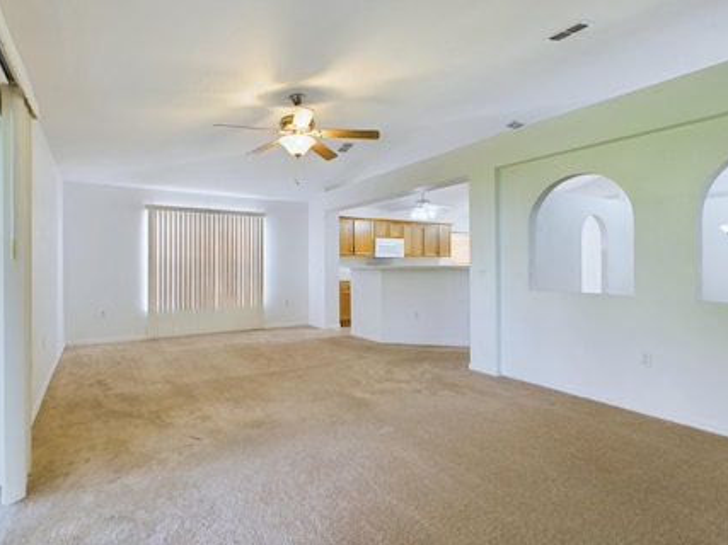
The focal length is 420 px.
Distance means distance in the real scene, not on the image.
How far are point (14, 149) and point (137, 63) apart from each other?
1.00 m

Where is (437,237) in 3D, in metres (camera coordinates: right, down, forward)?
(1.65, -0.80, 9.89)

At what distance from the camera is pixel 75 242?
19.3 feet

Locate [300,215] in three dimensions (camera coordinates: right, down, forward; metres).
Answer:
(-1.26, -1.10, 8.07)

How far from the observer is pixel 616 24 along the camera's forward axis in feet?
8.88

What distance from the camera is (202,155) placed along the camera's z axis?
4.92 meters

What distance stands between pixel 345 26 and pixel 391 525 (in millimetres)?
2639

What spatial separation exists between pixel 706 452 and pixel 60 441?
4.13 m

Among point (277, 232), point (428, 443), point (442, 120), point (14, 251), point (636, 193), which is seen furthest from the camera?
point (277, 232)

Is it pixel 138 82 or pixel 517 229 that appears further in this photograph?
pixel 517 229

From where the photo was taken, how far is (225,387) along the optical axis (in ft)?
12.9

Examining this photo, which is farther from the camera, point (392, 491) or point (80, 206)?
point (80, 206)

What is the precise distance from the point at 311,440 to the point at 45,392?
105 inches

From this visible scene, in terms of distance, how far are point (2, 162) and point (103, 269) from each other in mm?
4674

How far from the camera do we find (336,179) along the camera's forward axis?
6913 mm

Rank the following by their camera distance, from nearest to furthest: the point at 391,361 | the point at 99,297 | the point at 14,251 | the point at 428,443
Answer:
the point at 14,251
the point at 428,443
the point at 391,361
the point at 99,297

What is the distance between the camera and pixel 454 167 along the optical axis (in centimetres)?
500

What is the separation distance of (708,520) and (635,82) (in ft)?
10.7

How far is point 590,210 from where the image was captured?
6254 millimetres

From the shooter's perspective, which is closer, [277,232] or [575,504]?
[575,504]

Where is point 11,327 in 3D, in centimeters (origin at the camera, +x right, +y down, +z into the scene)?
(-177, 28, 197)

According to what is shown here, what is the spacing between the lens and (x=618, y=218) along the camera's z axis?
6763 millimetres

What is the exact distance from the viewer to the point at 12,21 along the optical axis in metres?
2.06
